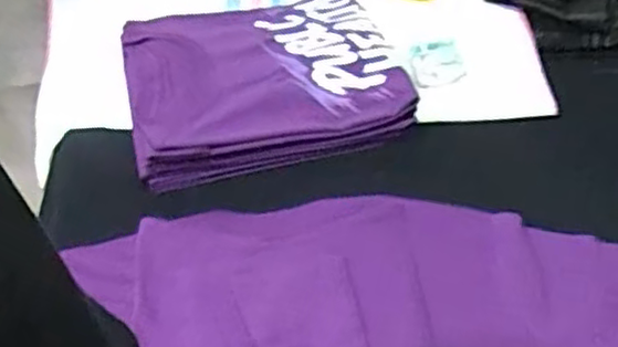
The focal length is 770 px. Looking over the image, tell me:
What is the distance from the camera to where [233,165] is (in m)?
0.865

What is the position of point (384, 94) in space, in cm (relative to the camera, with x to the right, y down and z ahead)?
(8.5, -9.0, 89.2)

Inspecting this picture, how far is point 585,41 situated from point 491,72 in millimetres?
135

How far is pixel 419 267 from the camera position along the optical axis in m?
0.762

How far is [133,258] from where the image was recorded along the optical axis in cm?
79.0

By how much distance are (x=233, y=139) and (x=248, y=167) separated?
0.035m

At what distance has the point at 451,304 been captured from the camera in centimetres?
73.4

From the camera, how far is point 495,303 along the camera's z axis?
2.405 ft

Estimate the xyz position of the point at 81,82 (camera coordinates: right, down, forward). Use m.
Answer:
(-0.413, -0.166, 1.380)

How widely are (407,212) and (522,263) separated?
0.122 m

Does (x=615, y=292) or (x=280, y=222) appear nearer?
(x=615, y=292)

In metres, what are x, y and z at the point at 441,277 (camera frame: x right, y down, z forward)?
(0.127, 0.101, 0.753)

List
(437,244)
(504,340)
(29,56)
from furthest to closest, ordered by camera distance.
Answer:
(29,56) > (437,244) > (504,340)

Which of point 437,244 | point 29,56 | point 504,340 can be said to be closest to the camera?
point 504,340

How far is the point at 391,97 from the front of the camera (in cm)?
89.1

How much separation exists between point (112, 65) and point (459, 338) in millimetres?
884

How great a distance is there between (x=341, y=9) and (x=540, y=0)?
0.859 ft

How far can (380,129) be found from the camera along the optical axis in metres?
0.887

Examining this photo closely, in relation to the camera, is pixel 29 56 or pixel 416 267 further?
pixel 29 56

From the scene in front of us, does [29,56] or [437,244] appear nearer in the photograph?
[437,244]

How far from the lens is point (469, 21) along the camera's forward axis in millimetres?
1087

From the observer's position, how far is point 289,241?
79.3 cm

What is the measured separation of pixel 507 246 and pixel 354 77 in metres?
0.269
